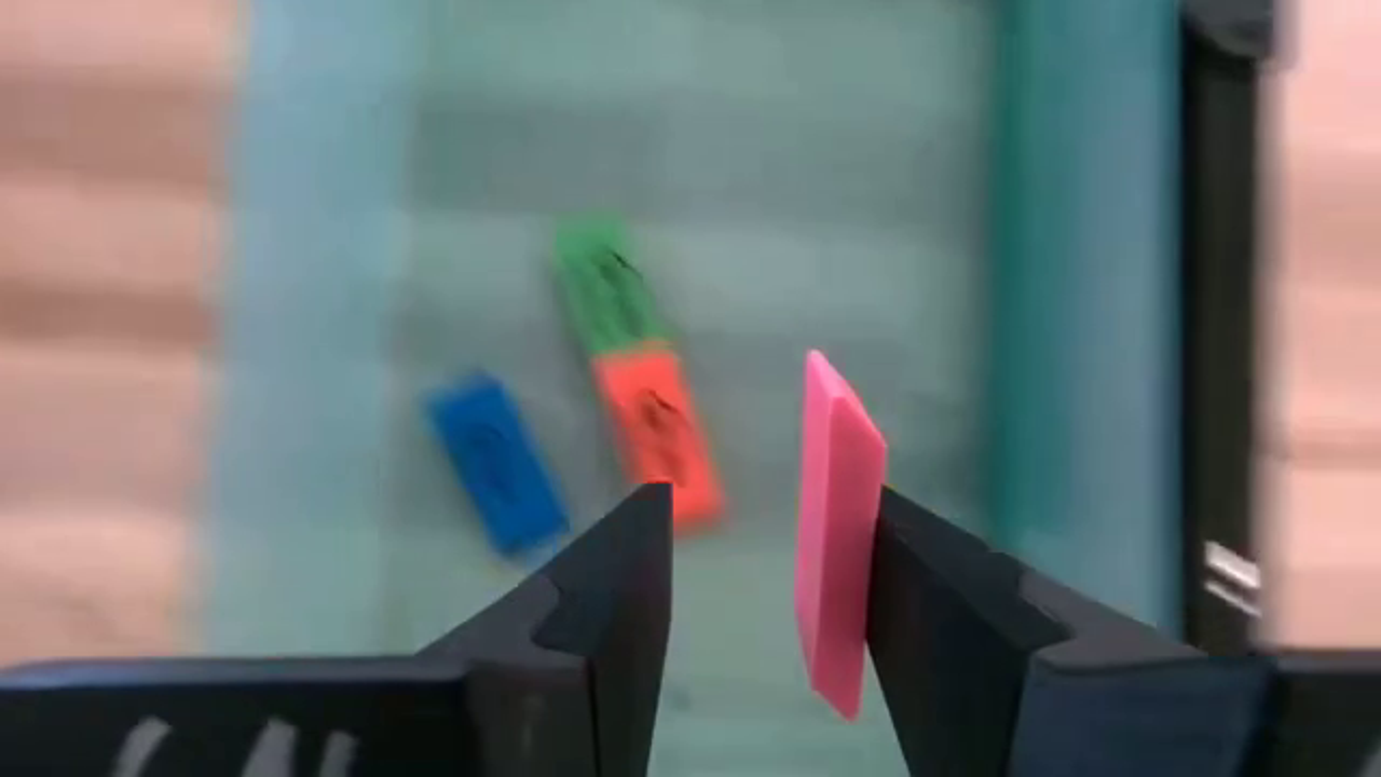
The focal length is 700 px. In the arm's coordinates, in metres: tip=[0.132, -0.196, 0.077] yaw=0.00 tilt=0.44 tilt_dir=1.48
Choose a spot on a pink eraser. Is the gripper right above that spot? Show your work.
Pink eraser: pixel (838, 529)
Going straight down, the gripper lands at: (773, 510)
Gap right in the image ≈ 0.006 m
Gap up in the image ≈ -0.001 m
Image right, in the arm's axes = (cos(yaw), sin(yaw)) = (cos(0.00), sin(0.00)) = (1.000, 0.000)
Image up, in the arm's axes = (-sin(yaw), cos(yaw)) = (0.000, 1.000)
Move = gap right × image right + gap up × image up = 0.006 × (1.000, 0.000) + (-0.001) × (0.000, 1.000) = (0.006, -0.001) m
Target = tip + move = (0.132, -0.196) + (0.006, -0.001) = (0.138, -0.197) m
Length of the move = √(0.006² + (-0.001)²) = 0.006 m
Lined up (within 0.02 m)? 0.006 < 0.02, so yes
